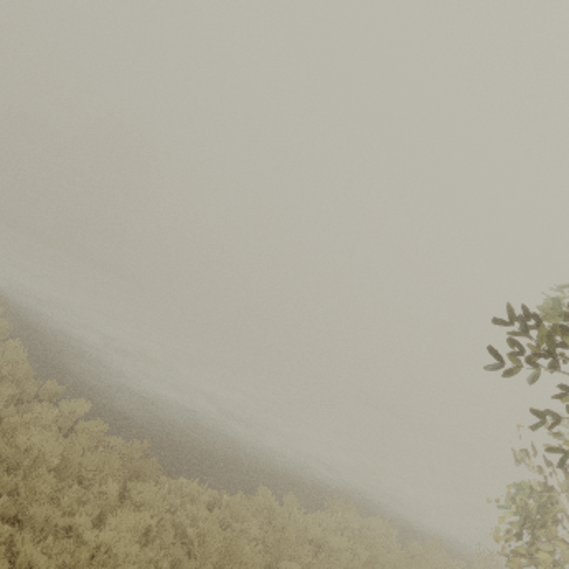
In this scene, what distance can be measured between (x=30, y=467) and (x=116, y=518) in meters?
1.82

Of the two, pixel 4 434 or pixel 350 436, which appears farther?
pixel 350 436

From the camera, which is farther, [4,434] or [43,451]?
[4,434]

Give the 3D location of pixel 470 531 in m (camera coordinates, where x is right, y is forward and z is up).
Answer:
(7.11, 20.02, -9.51)

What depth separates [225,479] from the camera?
11.8m

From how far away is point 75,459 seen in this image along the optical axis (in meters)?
7.75

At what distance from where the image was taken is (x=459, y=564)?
43.9 feet

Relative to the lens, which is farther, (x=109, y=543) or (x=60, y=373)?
(x=60, y=373)

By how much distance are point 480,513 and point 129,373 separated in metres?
19.2

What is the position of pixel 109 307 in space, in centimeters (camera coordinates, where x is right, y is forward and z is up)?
(-1056, 3161, -146)

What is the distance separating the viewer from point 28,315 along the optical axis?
1790 centimetres

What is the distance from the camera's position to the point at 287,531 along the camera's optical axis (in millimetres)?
8651

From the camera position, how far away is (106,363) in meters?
16.9

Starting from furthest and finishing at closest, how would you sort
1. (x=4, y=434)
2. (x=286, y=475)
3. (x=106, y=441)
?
(x=286, y=475) → (x=106, y=441) → (x=4, y=434)

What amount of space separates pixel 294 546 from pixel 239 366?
89.5 ft

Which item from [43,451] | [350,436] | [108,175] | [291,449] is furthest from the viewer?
[108,175]

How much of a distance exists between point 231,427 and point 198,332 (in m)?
26.8
